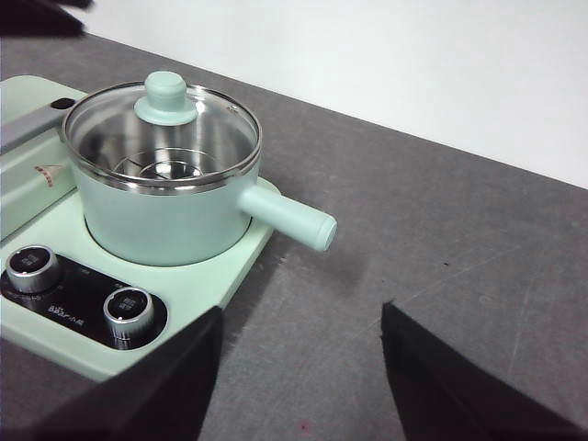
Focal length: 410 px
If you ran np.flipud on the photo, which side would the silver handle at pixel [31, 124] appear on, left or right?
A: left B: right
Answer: A
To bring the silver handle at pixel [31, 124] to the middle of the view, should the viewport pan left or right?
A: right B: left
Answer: B
